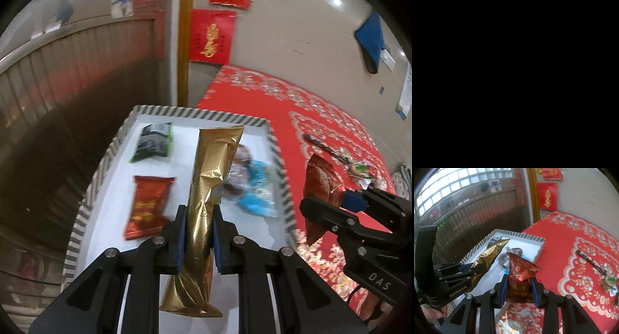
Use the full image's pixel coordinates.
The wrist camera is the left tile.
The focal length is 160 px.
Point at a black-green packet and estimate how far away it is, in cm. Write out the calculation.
Location: (154, 144)
Endpoints: (136, 143), (172, 141)
Apparent size = √((172 − 136)² + (143 − 141)²) = 36 px
Actual size ≈ 4.9 cm
Depth = focal length × actual size ÷ apparent size = 160 × 4.9 ÷ 36 = 21.8 cm
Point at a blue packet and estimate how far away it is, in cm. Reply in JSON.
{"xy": [258, 190], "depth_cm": 17.3}
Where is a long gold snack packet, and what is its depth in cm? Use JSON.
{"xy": [208, 185], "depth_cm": 11.2}
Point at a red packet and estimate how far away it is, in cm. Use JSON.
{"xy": [148, 206], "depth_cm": 14.8}
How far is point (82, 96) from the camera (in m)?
0.232
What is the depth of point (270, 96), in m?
0.400
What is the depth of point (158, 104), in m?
0.599
